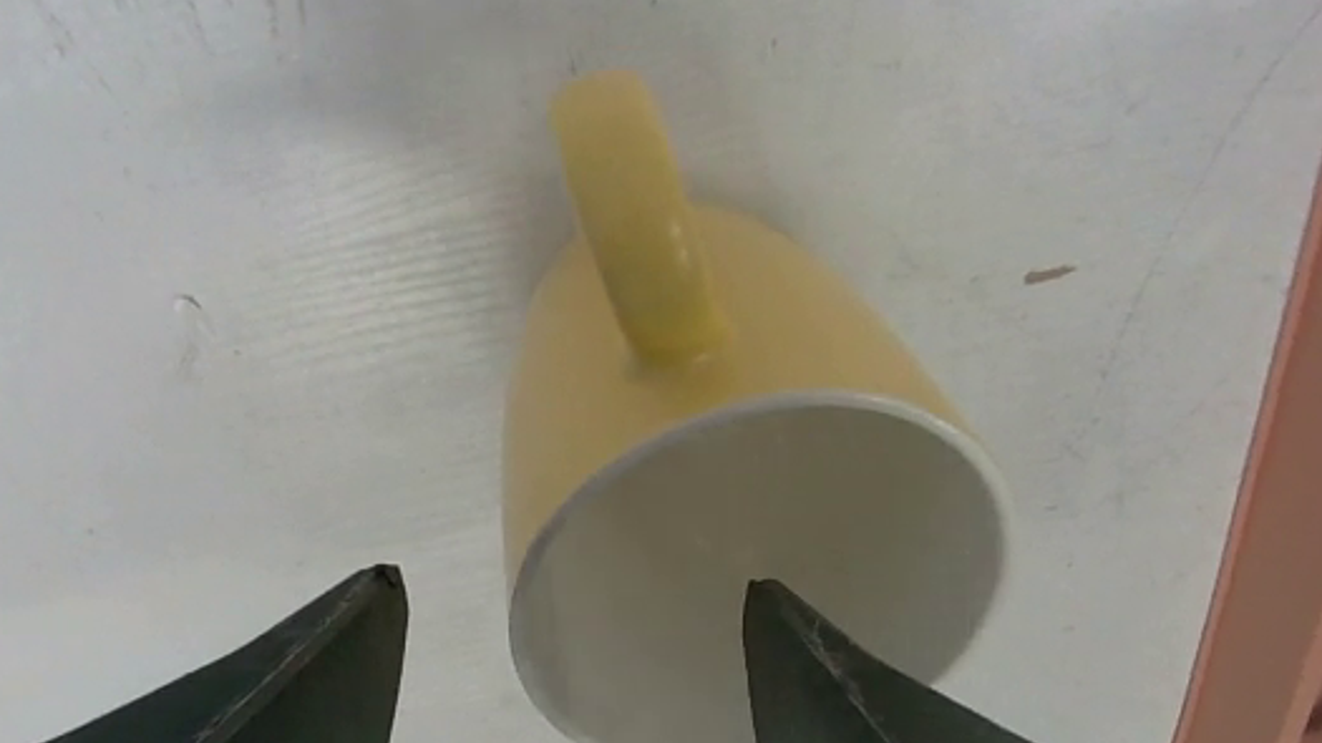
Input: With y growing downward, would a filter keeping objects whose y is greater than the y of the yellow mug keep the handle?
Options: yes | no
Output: no
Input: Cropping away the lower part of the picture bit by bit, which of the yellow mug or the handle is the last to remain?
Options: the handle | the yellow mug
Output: the handle
